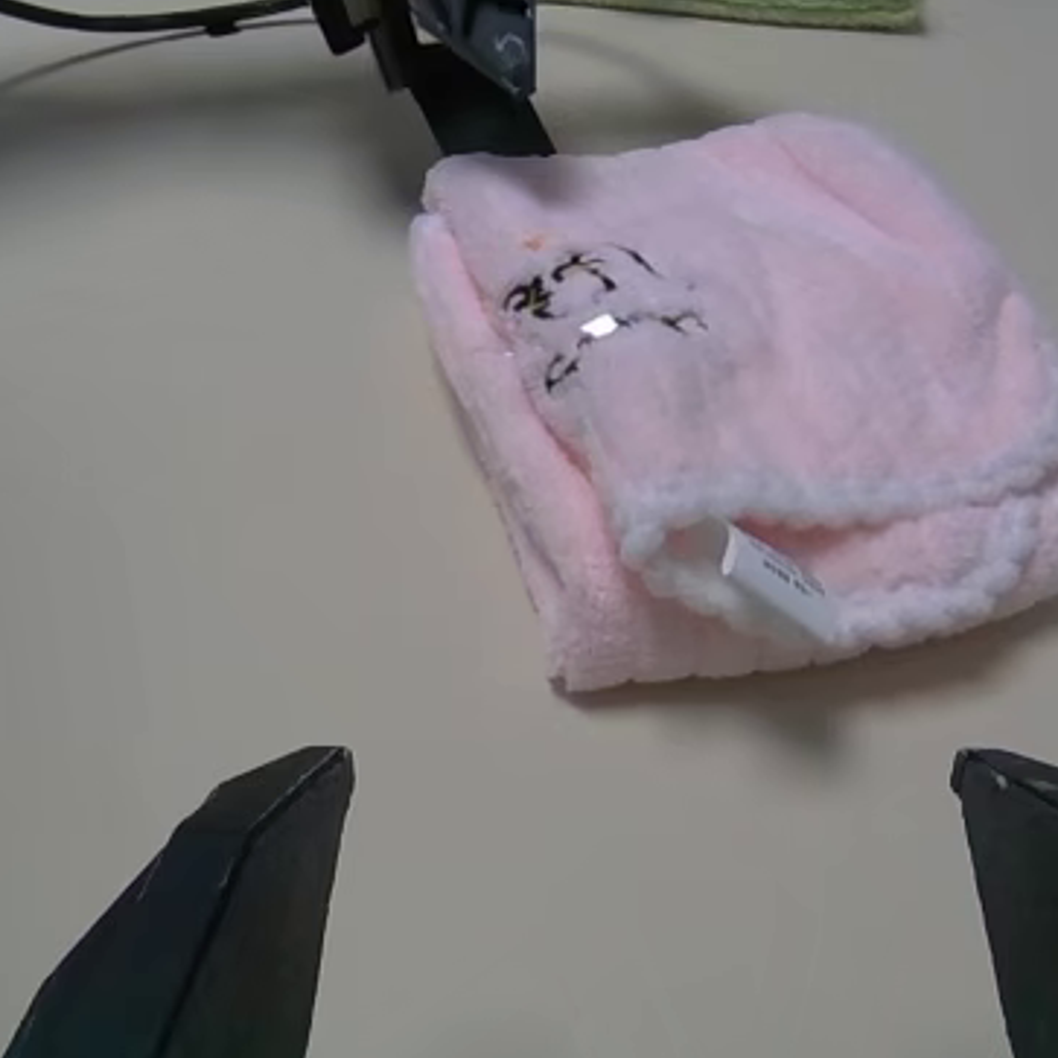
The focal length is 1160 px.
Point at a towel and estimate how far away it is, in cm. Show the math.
Location: (741, 336)
Opposite edges: (479, 460), (1027, 299)
Size in the image = sqrt((1027 - 479)^2 + (460 - 299)^2) = 571 px
Physical size: about 12.8 cm
Distance = focal length * physical size / size in the image = 1160 * 12.8 / 571 = 26.0 cm
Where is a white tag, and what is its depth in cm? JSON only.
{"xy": [756, 563], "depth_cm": 19.8}
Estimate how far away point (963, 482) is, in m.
0.230
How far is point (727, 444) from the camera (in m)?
0.217
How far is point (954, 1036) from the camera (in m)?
0.182
